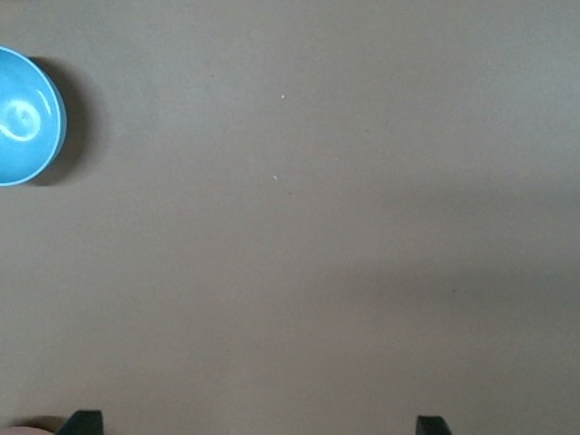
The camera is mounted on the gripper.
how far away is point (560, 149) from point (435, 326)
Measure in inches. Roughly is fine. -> 9
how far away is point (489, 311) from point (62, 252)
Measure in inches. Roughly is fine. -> 19
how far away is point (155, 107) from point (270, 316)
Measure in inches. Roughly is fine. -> 10
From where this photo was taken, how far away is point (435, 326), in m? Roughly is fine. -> 0.60
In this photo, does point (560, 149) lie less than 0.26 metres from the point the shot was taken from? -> No.
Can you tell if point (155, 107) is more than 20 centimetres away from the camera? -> Yes.
